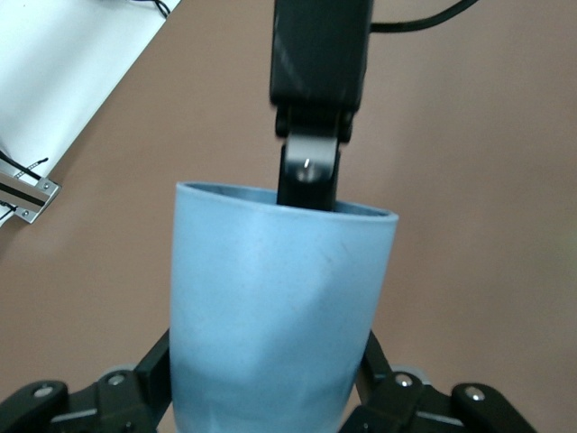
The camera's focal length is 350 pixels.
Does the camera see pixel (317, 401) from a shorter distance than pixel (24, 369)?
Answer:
Yes
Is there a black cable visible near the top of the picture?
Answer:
Yes, a black cable curves away near the top.
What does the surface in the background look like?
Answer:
It is a plain, smooth brown surface.
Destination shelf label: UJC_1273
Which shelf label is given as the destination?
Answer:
The destination shelf label is UJC_1273.
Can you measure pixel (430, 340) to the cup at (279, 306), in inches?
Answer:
20.9
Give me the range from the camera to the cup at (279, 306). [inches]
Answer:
3.9
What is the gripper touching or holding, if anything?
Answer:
A light blue cup
